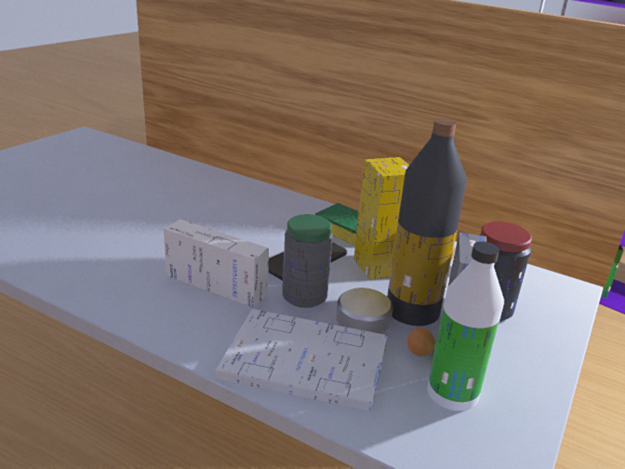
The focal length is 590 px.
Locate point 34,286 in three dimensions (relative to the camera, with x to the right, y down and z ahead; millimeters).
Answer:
(-428, 80, 940)

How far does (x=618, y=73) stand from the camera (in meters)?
1.087

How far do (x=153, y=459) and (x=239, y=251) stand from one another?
0.848 m

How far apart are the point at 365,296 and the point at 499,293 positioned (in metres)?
0.259

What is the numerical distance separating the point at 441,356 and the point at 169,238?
0.466 metres

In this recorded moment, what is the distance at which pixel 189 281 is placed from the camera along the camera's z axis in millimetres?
965

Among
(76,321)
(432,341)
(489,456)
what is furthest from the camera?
(76,321)

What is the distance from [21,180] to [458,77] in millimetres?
948

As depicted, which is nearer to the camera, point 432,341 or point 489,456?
point 489,456

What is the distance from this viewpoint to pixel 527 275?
3.455 feet

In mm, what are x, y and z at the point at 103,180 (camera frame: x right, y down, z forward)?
(-448, -115, 1298)

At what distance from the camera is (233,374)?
76.8cm

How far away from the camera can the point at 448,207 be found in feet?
2.652

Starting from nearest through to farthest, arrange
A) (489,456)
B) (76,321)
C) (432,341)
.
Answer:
(489,456) → (432,341) → (76,321)

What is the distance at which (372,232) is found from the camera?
3.207 ft

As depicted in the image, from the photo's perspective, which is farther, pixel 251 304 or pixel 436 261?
pixel 251 304

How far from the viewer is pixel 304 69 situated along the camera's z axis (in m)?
1.438

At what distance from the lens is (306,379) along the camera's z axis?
765mm

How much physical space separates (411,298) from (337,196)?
2.248 ft

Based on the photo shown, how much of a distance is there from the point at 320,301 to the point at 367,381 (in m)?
0.192

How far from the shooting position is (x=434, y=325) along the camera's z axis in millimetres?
906

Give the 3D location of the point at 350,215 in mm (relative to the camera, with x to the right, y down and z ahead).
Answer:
(74, -37, 1154)
